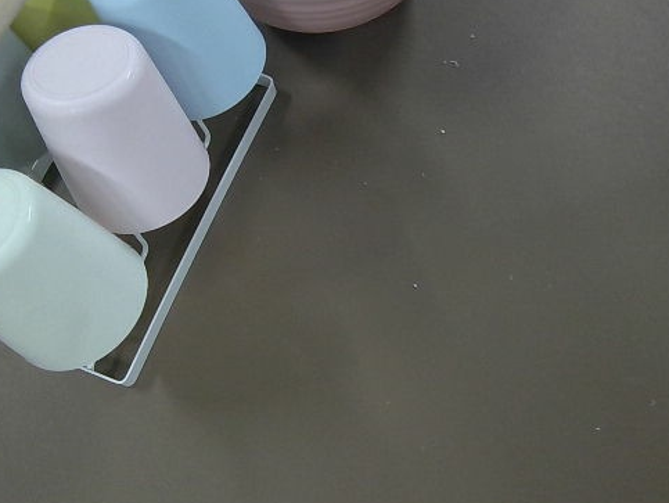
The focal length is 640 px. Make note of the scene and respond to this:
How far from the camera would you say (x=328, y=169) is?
43.6 cm

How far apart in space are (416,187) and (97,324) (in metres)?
0.221

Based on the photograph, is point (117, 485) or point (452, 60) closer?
point (117, 485)

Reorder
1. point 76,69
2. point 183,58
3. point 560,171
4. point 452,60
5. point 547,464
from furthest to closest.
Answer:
point 452,60 → point 560,171 → point 547,464 → point 183,58 → point 76,69

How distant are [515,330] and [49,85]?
0.287 m

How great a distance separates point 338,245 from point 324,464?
0.135 meters

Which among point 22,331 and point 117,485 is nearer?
point 22,331

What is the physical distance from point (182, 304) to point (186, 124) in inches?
5.18

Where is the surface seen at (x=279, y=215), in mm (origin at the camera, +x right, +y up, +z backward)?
(-37, 24, -428)

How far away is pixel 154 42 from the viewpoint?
312 millimetres

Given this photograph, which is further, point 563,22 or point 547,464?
point 563,22

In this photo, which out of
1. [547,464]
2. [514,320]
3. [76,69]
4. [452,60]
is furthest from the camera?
[452,60]

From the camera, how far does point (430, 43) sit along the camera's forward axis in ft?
1.517

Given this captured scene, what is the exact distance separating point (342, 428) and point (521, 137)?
22.4cm

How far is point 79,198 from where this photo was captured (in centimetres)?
32.4

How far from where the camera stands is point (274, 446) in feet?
1.250

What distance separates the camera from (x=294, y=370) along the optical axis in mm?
395

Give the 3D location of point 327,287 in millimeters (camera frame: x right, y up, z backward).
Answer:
(-4, -23, -410)

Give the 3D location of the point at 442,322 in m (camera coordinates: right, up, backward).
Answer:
(0.067, -0.044, -0.397)

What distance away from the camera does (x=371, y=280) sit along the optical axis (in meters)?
0.409

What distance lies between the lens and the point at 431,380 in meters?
0.387

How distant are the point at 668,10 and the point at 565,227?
0.612 ft

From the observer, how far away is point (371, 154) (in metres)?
0.438
